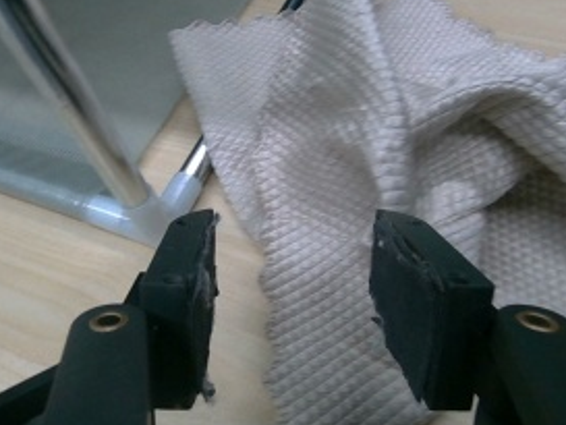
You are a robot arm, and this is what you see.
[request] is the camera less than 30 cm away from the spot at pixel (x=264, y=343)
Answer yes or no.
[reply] Yes
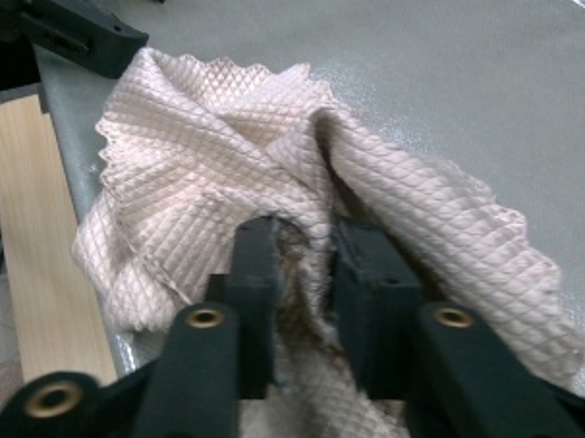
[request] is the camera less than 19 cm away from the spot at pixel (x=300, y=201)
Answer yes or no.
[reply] Yes
